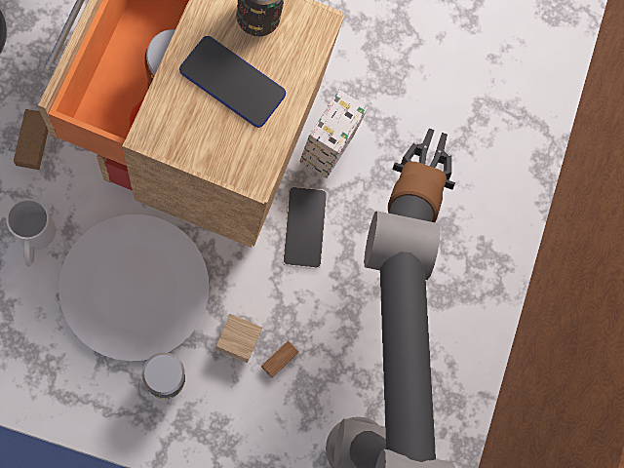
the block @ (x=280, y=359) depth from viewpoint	1.76 m
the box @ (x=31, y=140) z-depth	1.78 m
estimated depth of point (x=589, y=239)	1.60 m
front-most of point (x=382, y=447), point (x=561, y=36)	point (x=382, y=447)
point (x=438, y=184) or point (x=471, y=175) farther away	point (x=471, y=175)
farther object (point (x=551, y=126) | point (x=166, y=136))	point (x=551, y=126)
